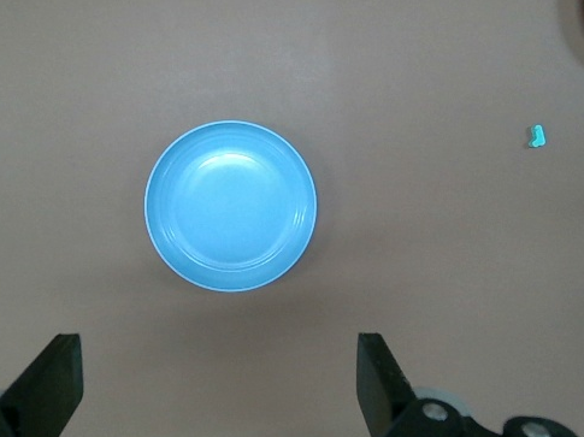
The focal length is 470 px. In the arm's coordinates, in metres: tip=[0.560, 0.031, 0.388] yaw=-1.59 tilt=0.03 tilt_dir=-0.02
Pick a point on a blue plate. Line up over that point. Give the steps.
Blue plate: pixel (229, 194)
Where the gripper would land: (242, 199)
Offset right in the picture ≈ -0.016 m
Offset up in the picture ≈ 0.006 m
Picture right, in the arm's axes = (cos(yaw), sin(yaw)) = (cos(-1.59), sin(-1.59)) = (-0.019, -1.000)
Picture up, in the arm's axes = (-sin(yaw), cos(yaw)) = (1.000, -0.019)
Move = offset right × picture right + offset up × picture up = -0.016 × (-0.019, -1.000) + 0.006 × (1.000, -0.019) = (0.006, 0.016) m
Goal = tip + move = (0.560, 0.031) + (0.006, 0.016) = (0.566, 0.047) m
Length of the move = √(0.006² + 0.016²) = 0.017 m
Lined up already (within 0.02 m)? 0.017 < 0.02, so yes
